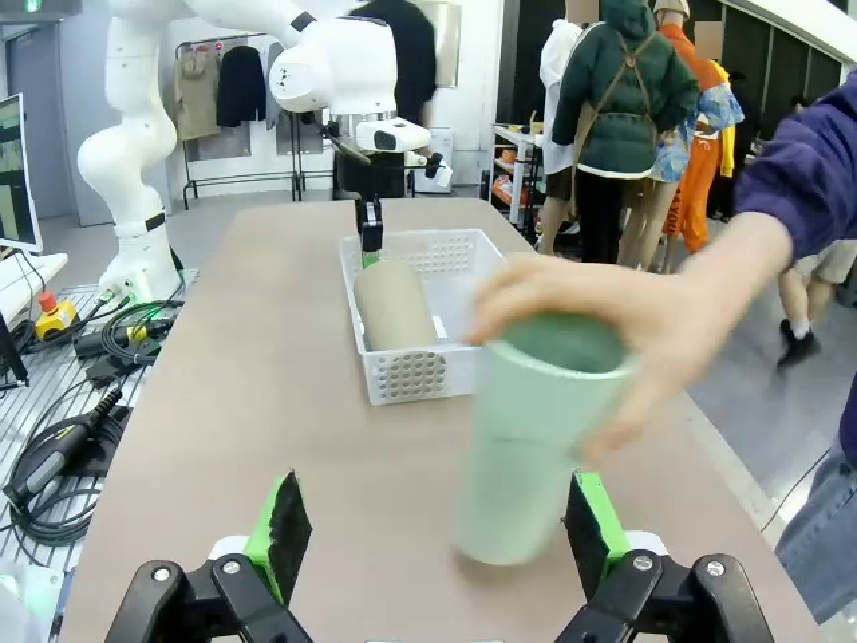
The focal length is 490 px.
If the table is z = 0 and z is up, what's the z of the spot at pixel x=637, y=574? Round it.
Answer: Its height is 0.24 m.
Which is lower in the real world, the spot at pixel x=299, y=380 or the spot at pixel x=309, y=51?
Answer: It's the spot at pixel x=299, y=380.
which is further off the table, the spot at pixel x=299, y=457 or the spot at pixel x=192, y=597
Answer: The spot at pixel x=192, y=597 is higher.
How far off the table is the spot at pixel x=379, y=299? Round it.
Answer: It's 0.08 m up.
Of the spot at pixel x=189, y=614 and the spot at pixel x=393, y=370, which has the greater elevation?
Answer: The spot at pixel x=189, y=614 is higher.
